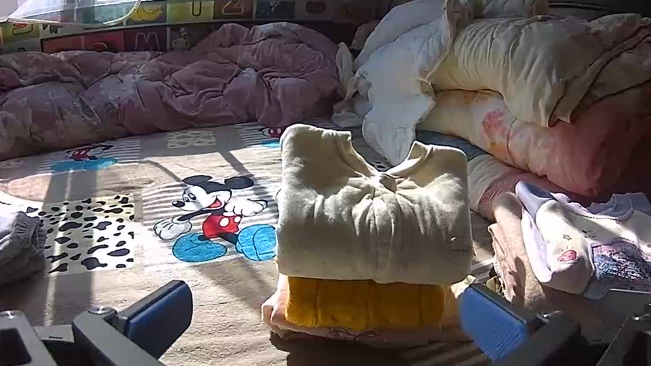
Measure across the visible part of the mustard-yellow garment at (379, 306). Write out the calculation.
True size: about 17.4 cm
Endpoints: (287, 299), (444, 311)
Apparent size = sqrt((444 - 287)^2 + (311 - 299)^2) = 157 px
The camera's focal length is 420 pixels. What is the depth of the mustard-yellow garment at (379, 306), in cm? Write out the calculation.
Depth = focal length * true size / apparent size = 420 * 17.4 / 157 = 46.5 cm
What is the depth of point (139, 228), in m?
0.72
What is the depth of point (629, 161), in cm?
58.3
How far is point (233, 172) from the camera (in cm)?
96.4
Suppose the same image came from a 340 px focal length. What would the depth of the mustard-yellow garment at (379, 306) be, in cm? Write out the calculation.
Depth = focal length * true size / apparent size = 340 * 17.4 / 157 = 37.7 cm
